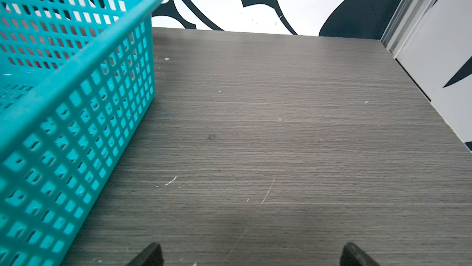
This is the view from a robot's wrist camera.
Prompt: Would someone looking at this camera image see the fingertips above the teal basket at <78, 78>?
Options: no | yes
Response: no

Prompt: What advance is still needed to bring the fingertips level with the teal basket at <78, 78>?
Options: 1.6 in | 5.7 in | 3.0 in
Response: 1.6 in

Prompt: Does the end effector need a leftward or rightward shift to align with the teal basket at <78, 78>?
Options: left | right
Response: left

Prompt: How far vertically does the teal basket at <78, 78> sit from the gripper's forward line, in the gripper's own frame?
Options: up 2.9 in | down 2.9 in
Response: up 2.9 in

